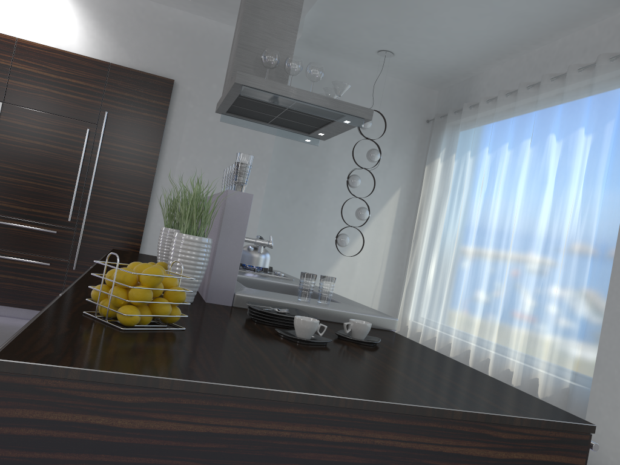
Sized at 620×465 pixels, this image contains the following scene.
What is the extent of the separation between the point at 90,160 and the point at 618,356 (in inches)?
182

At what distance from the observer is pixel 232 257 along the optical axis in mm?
2093

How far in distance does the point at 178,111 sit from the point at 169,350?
4485 mm

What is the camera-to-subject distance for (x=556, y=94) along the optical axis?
15.9ft

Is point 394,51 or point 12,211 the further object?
point 394,51

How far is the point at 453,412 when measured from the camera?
114 centimetres

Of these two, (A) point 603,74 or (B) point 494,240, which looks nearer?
(A) point 603,74

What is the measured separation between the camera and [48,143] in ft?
16.1

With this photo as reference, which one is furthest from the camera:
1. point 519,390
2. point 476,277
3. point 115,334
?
point 476,277

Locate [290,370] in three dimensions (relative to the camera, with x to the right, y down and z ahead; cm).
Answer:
(-4, 31, 121)

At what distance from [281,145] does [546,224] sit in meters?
3.21

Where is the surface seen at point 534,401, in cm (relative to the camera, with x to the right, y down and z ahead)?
(58, 44, 140)

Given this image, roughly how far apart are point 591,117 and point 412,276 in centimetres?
294

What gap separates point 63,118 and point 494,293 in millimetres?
4346

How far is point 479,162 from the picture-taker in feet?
18.9

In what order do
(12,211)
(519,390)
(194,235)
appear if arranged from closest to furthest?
(519,390), (194,235), (12,211)

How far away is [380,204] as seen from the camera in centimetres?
690

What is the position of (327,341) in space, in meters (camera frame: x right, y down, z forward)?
(0.05, 0.33, 1.62)

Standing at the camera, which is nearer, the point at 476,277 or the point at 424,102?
the point at 476,277

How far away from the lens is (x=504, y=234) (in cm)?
513

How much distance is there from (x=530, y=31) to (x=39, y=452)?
5.28 meters

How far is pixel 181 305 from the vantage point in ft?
6.14

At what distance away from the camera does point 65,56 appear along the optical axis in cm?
494
